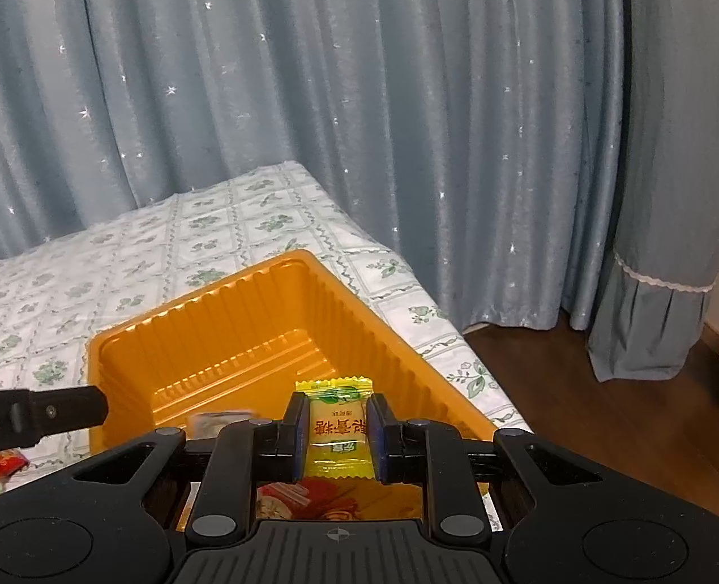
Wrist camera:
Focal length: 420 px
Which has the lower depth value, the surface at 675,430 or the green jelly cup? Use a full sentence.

The camera can't see the green jelly cup from here.

Which lies at a shorter distance from the camera: the surface at 393,441 or the wooden floor at 622,392? Use a full sentence.

Depth-wise, of the surface at 393,441 and the wooden floor at 622,392, the nearer is the surface at 393,441.

is there a yellow candy packet here
True or false?

true

Say how far the surface at 409,275 is from the surface at 347,137. No need to be exact. Use a full sentence.

distance from the surface at 409,275 to the surface at 347,137 is roughly 58 centimeters

